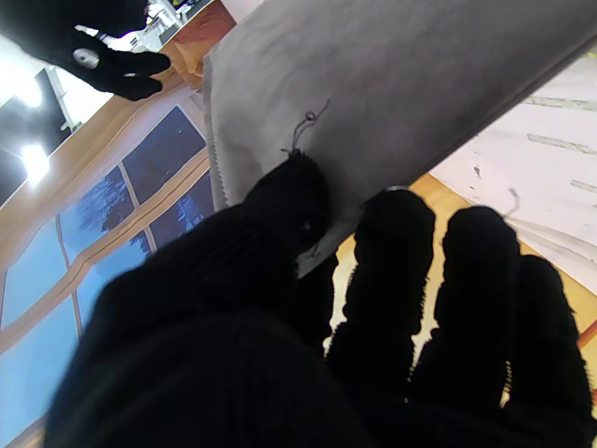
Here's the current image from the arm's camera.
The vector from the surface at (537, 236) to the surface at (2, 395) has a length of 97.5cm.
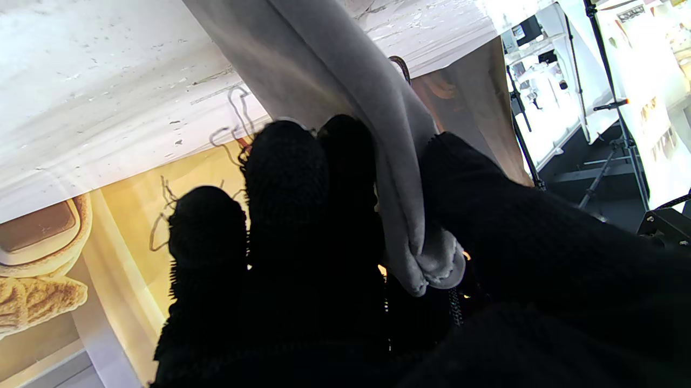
The vector from the surface at (17, 279) to the surface at (49, 101) has a length of 35.7cm.
